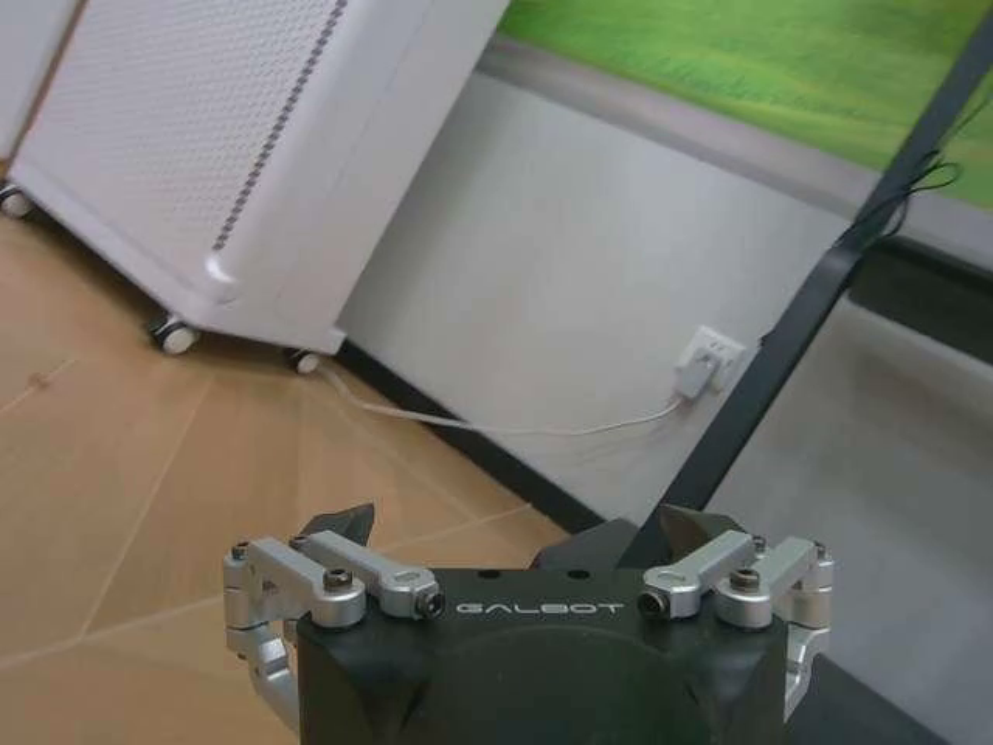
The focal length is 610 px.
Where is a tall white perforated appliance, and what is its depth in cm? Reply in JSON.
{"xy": [233, 148], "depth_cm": 83.1}
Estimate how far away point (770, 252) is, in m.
1.003
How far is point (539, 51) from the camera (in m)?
1.205
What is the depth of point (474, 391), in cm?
119.6
